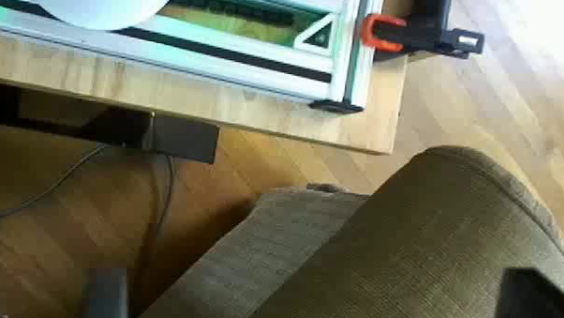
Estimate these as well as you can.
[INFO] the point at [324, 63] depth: 0.62 m
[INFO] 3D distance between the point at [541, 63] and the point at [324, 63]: 1.12 m
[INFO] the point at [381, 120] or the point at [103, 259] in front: the point at [381, 120]
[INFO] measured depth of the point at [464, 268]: 0.73 m
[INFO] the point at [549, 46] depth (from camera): 1.62 m
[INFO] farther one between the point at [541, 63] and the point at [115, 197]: the point at [541, 63]
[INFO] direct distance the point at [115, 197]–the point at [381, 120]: 0.74 m
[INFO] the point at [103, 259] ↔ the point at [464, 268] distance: 0.77 m
